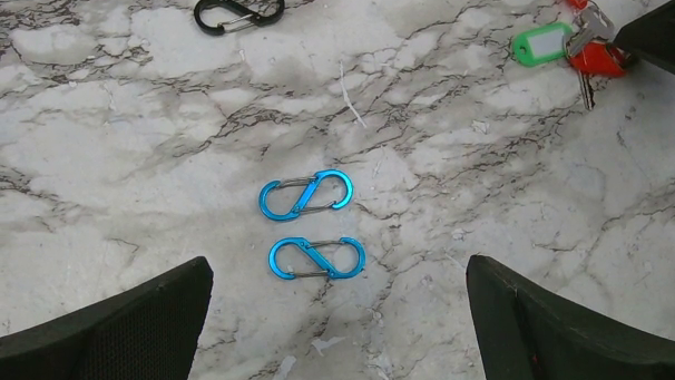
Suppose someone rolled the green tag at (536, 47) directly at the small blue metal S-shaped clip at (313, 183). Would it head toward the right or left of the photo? left
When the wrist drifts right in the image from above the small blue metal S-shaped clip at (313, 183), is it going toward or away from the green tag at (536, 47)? toward
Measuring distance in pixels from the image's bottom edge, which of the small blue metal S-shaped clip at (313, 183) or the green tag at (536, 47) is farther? the green tag
